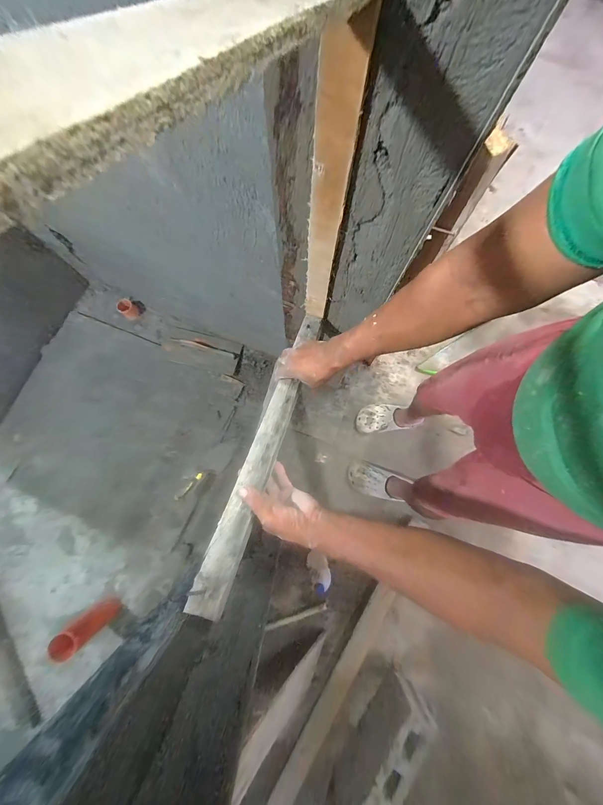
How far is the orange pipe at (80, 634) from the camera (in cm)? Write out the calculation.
Endpoints: (49, 659), (118, 598)
Actual span ≈ 29.7 cm
Span in the image = √((118 − 49)² + (659 − 598)²) = 92 px
Focal length ≈ 290 px
Depth = focal length × actual span ÷ span in the image = 290 × 29.7 ÷ 92 = 93.6 cm
